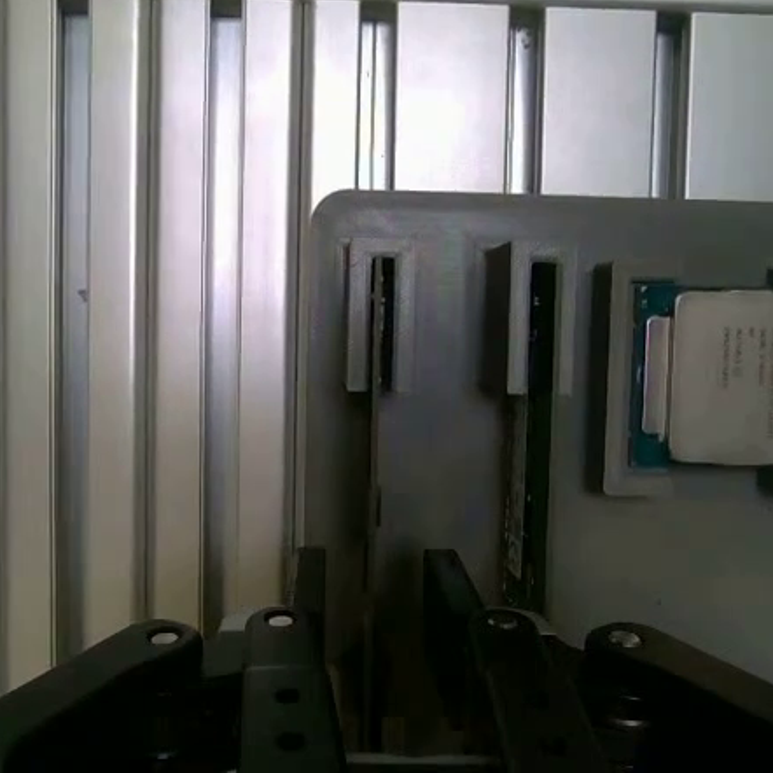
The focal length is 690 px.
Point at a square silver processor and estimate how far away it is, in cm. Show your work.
Location: (751, 357)
Endpoints: (746, 466), (755, 291)
Span in pixels = √((755 − 746)² + (466 − 291)²) = 175 px
Actual span ≈ 4.3 cm
Depth = focal length × actual span / span in pixels = 690 × 4.3 / 175 = 17.0 cm
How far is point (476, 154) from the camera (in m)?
0.183
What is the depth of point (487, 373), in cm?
17.7
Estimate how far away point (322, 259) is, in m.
0.178
